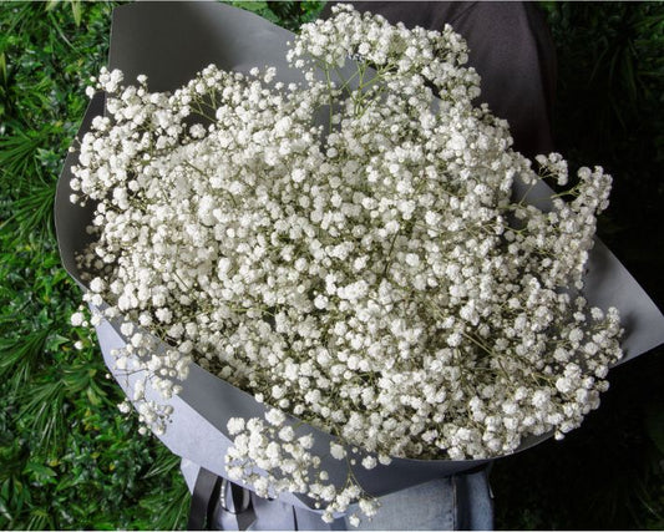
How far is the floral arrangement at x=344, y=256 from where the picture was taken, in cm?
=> 90.2 centimeters
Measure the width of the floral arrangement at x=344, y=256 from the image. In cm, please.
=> 48.0 centimeters
